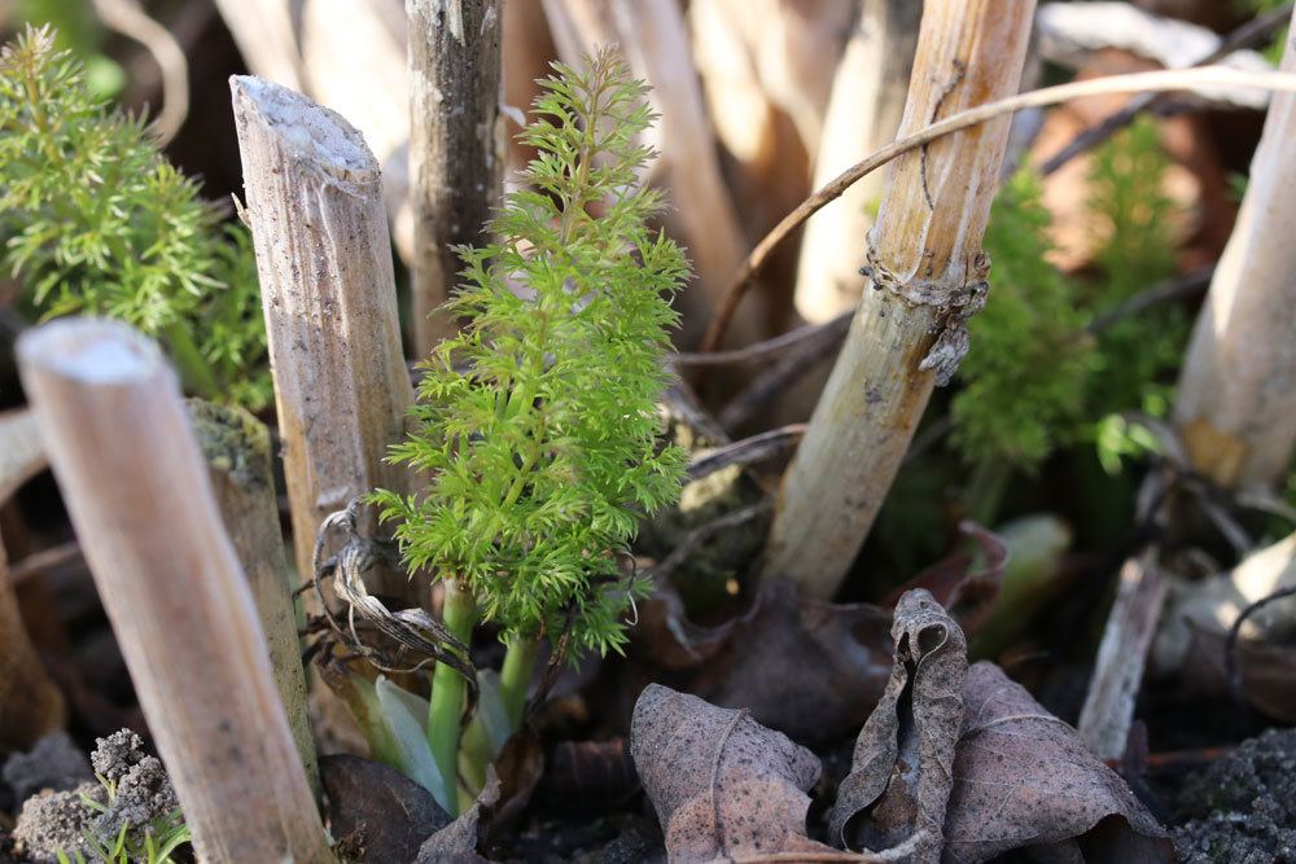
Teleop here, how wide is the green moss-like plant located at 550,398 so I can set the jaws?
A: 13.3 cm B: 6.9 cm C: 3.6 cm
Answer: C: 3.6 cm
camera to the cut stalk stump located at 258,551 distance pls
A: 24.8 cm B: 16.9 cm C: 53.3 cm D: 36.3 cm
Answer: A: 24.8 cm
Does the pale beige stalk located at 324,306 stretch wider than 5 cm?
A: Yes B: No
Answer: B: No
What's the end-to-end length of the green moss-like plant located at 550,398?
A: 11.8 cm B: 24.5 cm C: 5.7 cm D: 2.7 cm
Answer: A: 11.8 cm
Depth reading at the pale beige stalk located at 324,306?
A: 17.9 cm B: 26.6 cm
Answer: B: 26.6 cm
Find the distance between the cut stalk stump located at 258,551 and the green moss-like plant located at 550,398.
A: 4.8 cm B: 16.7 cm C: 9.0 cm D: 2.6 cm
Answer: A: 4.8 cm
